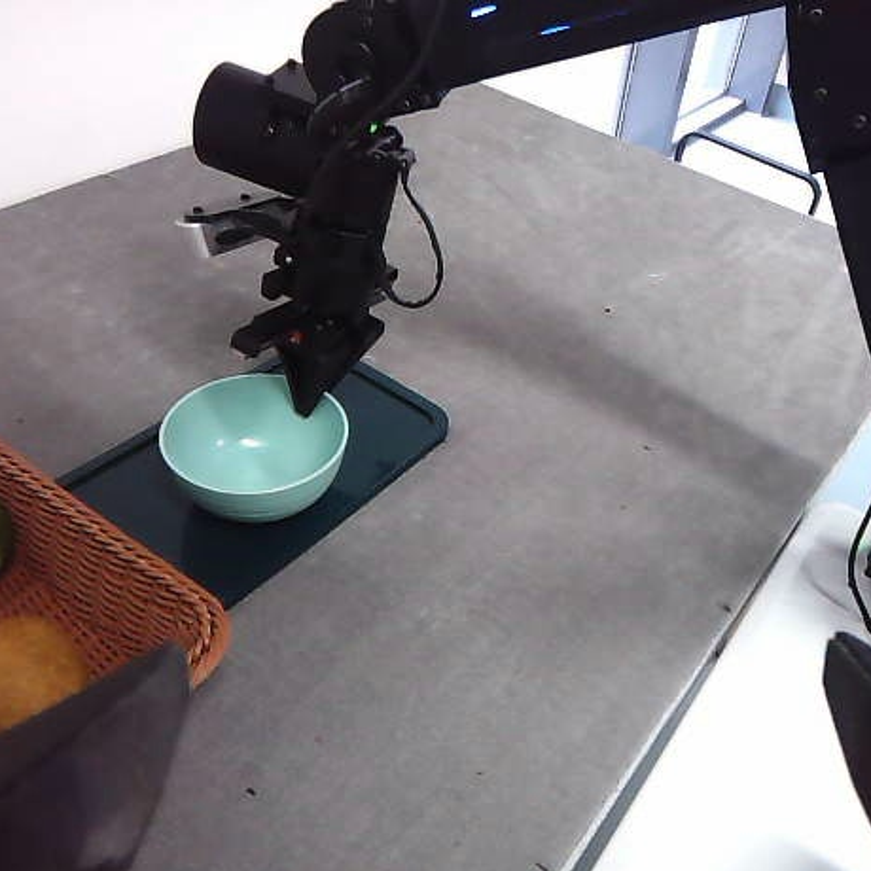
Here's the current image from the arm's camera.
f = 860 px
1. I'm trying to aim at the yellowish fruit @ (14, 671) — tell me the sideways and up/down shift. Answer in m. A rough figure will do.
Left 0.25 m and down 0.18 m
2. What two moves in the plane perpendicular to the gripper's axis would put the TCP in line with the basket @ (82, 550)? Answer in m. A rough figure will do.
Left 0.25 m and down 0.15 m
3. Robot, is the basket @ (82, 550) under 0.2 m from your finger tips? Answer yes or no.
No
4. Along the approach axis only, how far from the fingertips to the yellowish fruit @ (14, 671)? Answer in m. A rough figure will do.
Roughly 0.26 m
